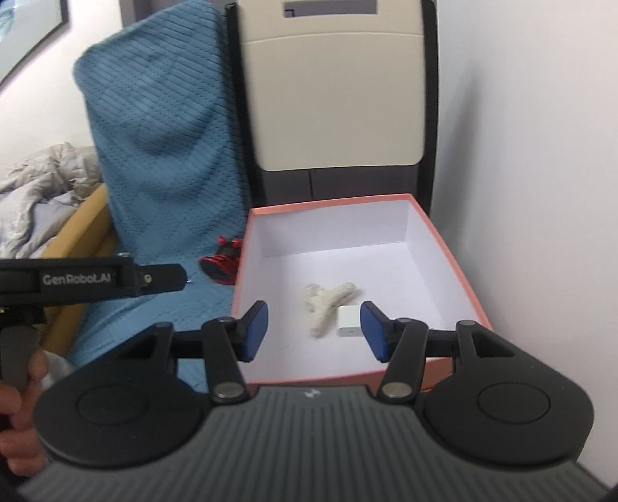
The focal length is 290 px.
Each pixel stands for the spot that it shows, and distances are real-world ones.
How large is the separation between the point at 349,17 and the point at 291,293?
0.461 meters

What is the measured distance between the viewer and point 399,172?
1.543 feet

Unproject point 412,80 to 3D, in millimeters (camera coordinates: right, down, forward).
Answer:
(146, -244, 359)

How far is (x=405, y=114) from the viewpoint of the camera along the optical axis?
39.1 cm

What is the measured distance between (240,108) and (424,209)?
14.58 inches

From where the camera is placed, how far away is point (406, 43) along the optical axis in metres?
0.327

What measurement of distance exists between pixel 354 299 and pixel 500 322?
0.288 metres

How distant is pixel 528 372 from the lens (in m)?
0.053

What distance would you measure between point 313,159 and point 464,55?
1.358 feet

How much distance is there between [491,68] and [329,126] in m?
0.342

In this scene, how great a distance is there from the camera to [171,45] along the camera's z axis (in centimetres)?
34.2

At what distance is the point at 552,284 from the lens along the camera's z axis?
32.2 centimetres

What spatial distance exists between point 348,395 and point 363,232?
496 millimetres

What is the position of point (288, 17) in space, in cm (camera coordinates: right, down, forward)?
(-3.8, -32.5, 31.5)

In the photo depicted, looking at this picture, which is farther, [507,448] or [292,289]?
[292,289]

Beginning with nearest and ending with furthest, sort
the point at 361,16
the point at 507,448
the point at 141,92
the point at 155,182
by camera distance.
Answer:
the point at 507,448
the point at 361,16
the point at 141,92
the point at 155,182

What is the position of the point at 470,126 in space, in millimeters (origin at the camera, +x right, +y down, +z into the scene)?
(321, -242, 491)

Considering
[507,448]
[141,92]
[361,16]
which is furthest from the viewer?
[141,92]

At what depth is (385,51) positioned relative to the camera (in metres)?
0.338

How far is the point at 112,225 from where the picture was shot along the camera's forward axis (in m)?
0.561

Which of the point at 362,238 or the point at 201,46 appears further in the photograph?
the point at 362,238

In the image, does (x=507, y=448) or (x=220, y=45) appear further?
(x=220, y=45)

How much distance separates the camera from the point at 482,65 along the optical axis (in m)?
0.400
